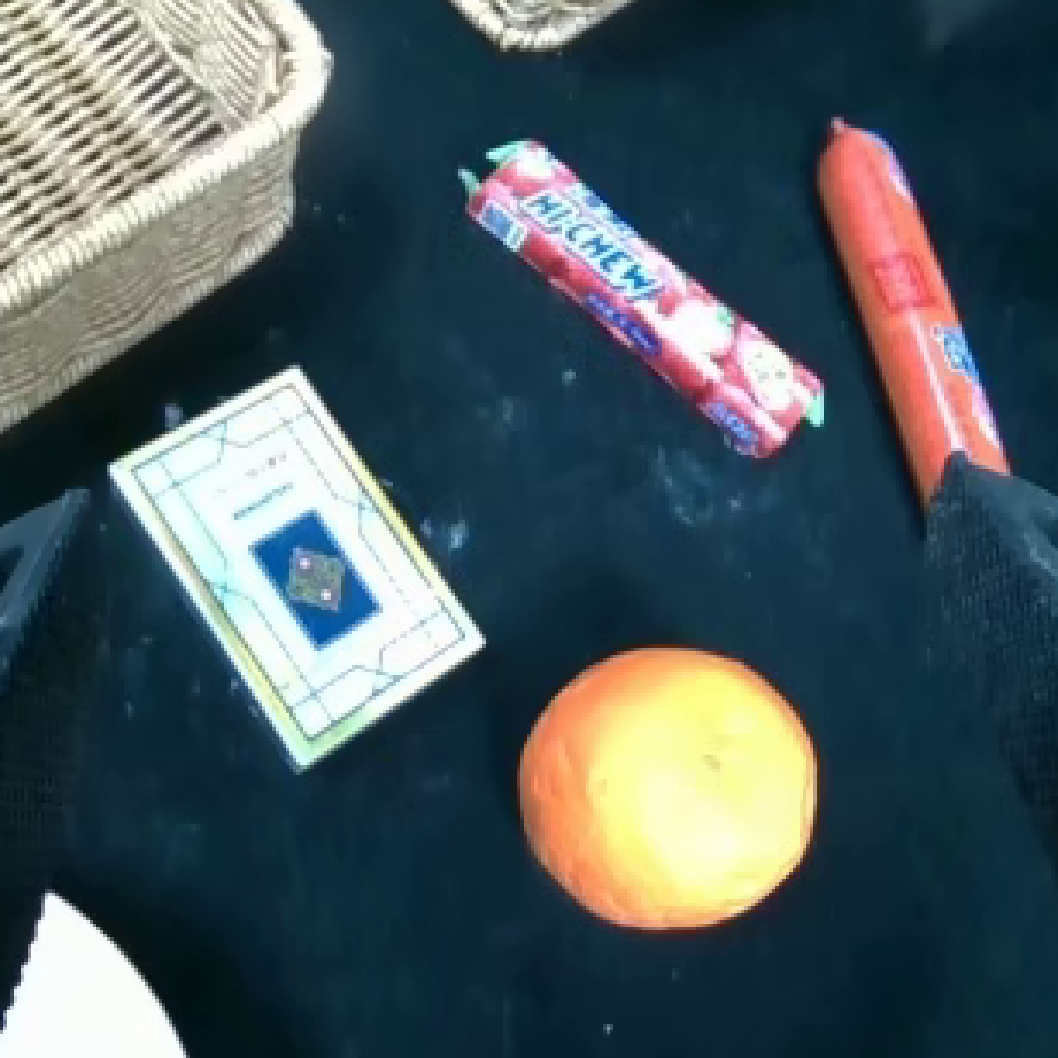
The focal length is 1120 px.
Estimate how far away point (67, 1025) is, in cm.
23.5
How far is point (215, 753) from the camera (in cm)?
29.6
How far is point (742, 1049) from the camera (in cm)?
30.5
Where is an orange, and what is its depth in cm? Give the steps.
Pixel: (666, 777)
Endpoints: (522, 789), (815, 789)
Apparent span = 815 − 522 = 293 px
Real span ≈ 7.0 cm
Depth = focal length × real span / apparent span = 1120 × 7.0 / 293 = 26.8 cm
